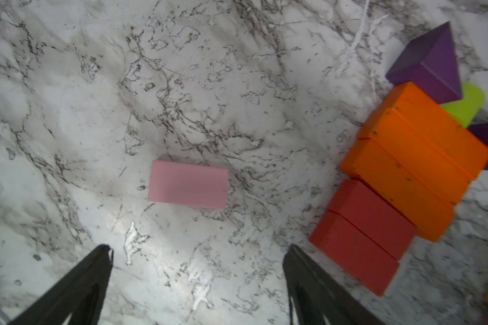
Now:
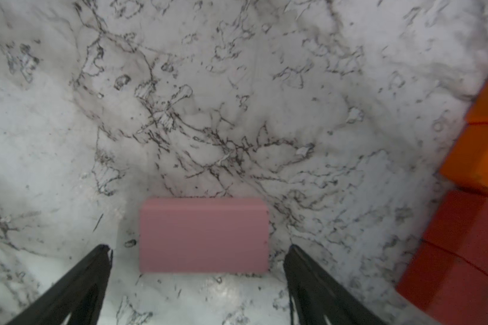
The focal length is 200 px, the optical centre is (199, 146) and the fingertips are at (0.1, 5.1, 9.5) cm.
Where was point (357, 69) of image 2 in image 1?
[293, 98]
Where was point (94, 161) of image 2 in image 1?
[125, 132]
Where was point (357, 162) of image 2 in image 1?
[289, 154]
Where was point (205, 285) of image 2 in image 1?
[185, 221]
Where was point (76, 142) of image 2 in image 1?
[115, 119]
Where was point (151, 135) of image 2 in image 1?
[163, 121]
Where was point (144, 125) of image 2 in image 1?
[159, 114]
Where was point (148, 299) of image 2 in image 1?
[148, 226]
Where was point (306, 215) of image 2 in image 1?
[254, 183]
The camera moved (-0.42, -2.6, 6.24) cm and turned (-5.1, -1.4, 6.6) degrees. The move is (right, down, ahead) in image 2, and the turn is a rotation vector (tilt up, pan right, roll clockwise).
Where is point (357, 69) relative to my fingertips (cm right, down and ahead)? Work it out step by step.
Same point in image 1: (293, 98)
Lens distortion: small
With the camera's turn undone = (293, 98) rotated by (5.1, 1.4, -6.6) degrees = (294, 67)
Disparity in x = 294 - 357 = -63 px
Pixels from centre = 294 - 199 = 95 px
Depth = (focal length * move right - pixels from centre * move ahead) / disparity = (200 * (-0.42) - 95 * 6.24) / (-63) = (-84 - 592.8) / (-63) = -676.8 / (-63) = 10.7 cm
Right of the camera: about 8.5 cm
Down from the camera: about -3.8 cm
Offset = (right, down, depth) - fingertips = (8.5, -3.8, 10.7) - (0.1, 5.1, 9.5) = (8.4, -8.9, 1.2) cm
If I closed now, would that point be between the fingertips? no
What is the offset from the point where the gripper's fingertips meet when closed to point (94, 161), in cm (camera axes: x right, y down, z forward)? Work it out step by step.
Same point in image 1: (125, 132)
Lens distortion: small
With the camera's turn undone = (125, 132) rotated by (5.1, 1.4, -6.6) degrees = (128, 123)
Disparity in y = 123 - 161 = -38 px
Pixels from centre = 123 - 146 = -23 px
Depth = (focal length * move down - pixels from centre * move ahead) / disparity = (200 * (-2.6) - (-23) * 6.24) / (-38) = (-520 - (-143.52)) / (-38) = -376.48 / (-38) = 9.9 cm
Right of the camera = (x - centre x) * depth / focal length = (94 - 199) * 9.9 / 200 = -5.2 cm
Down from the camera = (y - centre y) * depth / focal length = (161 - 146) * 9.9 / 200 = 0.7 cm
Offset = (right, down, depth) - fingertips = (-5.2, 0.7, 9.9) - (0.1, 5.1, 9.5) = (-5.3, -4.4, 0.4) cm
If I closed now, would that point be between the fingertips? no
